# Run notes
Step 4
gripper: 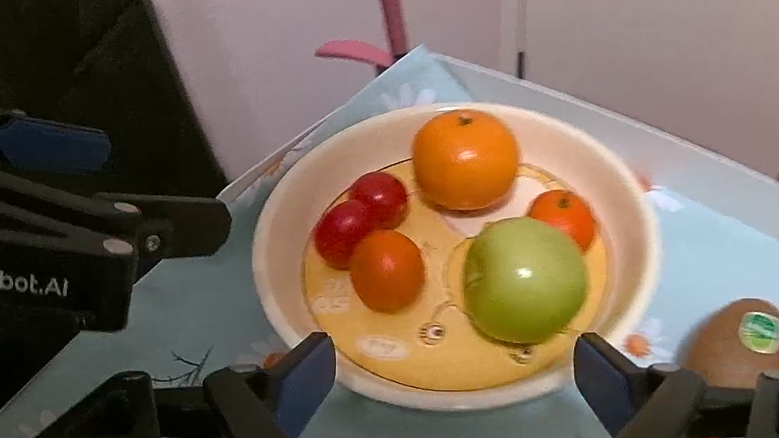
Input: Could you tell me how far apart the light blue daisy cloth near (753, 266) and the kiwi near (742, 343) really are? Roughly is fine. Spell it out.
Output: Nine centimetres
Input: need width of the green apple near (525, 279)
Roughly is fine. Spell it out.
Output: Five centimetres
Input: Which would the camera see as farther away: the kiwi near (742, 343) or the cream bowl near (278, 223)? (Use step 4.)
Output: The cream bowl
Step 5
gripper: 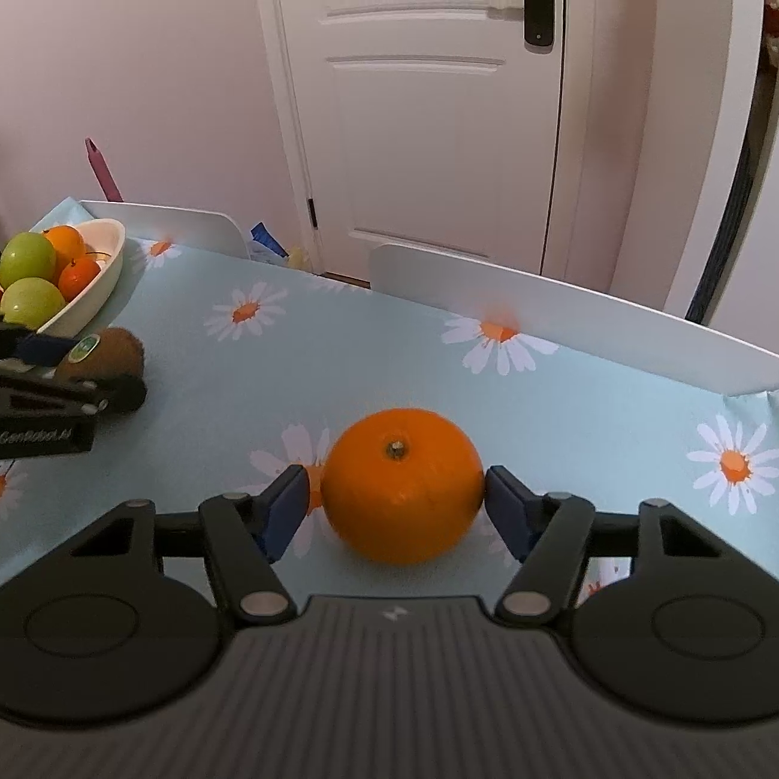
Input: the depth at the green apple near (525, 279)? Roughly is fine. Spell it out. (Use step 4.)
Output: Twenty centimetres
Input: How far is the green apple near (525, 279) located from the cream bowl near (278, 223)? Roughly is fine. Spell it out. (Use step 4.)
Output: Thirteen centimetres
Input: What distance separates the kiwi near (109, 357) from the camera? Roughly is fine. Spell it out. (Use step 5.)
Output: Twenty centimetres
